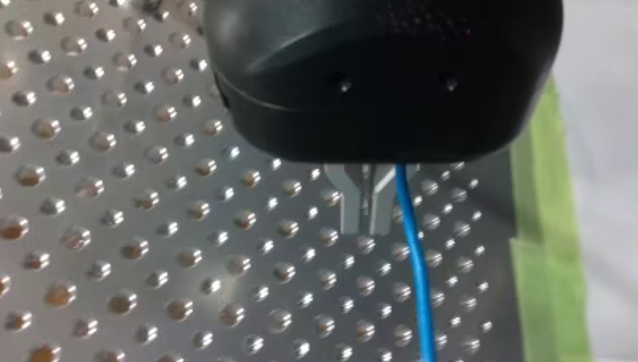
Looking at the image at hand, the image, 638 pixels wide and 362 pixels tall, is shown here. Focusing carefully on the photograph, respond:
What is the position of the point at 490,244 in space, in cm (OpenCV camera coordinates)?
(9.5, 3.5, 26.3)

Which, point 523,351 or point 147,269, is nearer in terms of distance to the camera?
point 147,269

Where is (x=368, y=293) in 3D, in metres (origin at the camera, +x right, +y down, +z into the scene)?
(0.023, 0.052, 0.219)

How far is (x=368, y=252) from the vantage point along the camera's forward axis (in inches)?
8.93

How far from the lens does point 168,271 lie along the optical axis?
185 millimetres

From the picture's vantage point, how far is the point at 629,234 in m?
0.32

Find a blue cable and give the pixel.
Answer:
(417, 261)

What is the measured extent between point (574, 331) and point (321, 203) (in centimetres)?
16.5

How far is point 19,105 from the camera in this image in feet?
0.61

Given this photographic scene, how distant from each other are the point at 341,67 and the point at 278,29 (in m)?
0.01

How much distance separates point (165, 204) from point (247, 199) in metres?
0.03

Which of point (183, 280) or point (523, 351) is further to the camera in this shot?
point (523, 351)

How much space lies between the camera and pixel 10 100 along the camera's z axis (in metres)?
0.18

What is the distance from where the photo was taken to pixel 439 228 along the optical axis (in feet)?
0.82

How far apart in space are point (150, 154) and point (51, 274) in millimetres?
59

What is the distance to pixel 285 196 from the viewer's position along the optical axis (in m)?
0.22

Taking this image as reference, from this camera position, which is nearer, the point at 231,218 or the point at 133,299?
the point at 133,299

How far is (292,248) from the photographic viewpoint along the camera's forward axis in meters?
0.21
